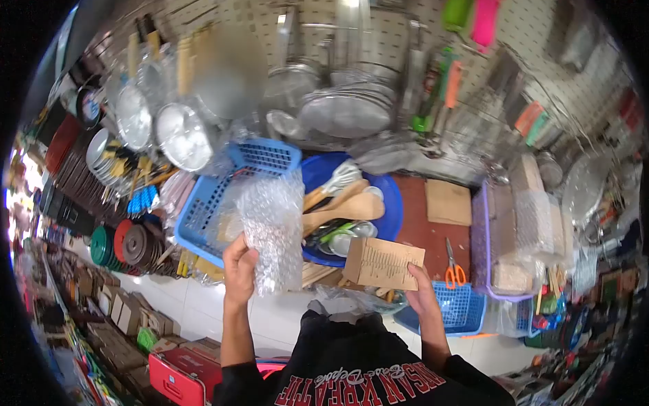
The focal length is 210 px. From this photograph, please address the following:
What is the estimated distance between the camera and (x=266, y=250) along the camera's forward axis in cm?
25.5

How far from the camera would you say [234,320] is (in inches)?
10.95

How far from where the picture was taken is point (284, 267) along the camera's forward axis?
0.864ft

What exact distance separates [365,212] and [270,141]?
0.377m

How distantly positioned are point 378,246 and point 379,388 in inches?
9.23

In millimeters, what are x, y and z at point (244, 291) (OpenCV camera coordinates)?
(-106, 117, 250)

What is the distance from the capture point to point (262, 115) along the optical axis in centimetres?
51.3

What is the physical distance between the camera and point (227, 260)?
0.840ft

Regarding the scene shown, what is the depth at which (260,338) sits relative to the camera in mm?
1293

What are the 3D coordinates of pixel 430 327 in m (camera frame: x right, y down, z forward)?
(0.213, 0.254, 0.338)

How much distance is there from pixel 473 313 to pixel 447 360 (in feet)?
2.685

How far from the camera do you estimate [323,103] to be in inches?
12.77

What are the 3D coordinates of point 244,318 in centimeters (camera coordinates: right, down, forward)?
(-13.7, 19.3, 30.1)

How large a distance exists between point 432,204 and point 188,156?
0.806 m

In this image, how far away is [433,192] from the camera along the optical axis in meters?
0.729

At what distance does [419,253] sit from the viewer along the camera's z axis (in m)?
0.365

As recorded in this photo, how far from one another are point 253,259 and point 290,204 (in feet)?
0.322
